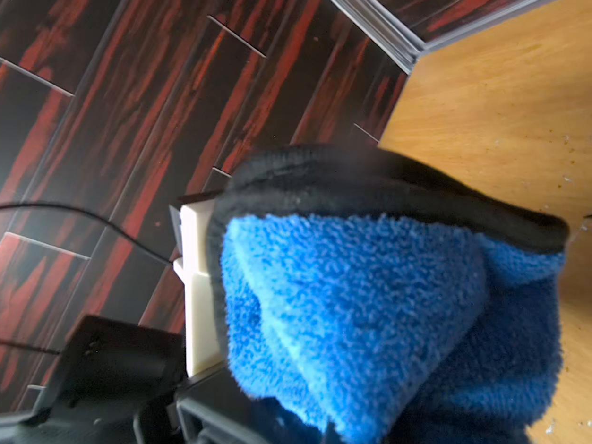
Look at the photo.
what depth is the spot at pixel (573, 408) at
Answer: 20.5 centimetres.
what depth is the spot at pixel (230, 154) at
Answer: 64.1 centimetres.
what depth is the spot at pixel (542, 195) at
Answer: 28.5 centimetres.
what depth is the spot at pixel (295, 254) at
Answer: 7.9 centimetres.
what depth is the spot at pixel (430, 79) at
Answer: 56.3 centimetres.
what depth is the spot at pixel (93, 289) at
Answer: 63.0 centimetres.
